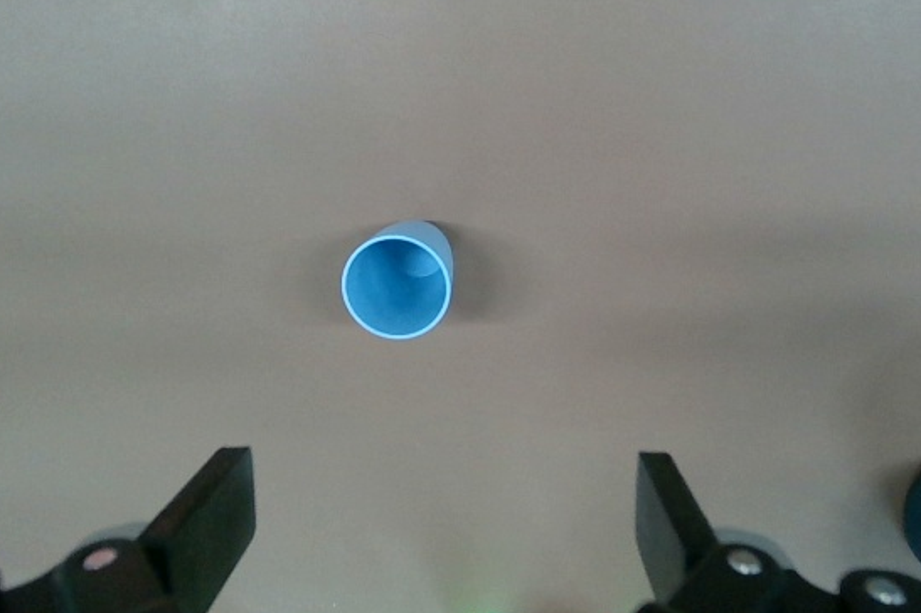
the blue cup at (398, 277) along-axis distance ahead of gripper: 39 centimetres.
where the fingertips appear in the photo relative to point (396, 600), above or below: Above.
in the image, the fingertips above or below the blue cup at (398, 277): Below.
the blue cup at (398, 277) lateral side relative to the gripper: Left.
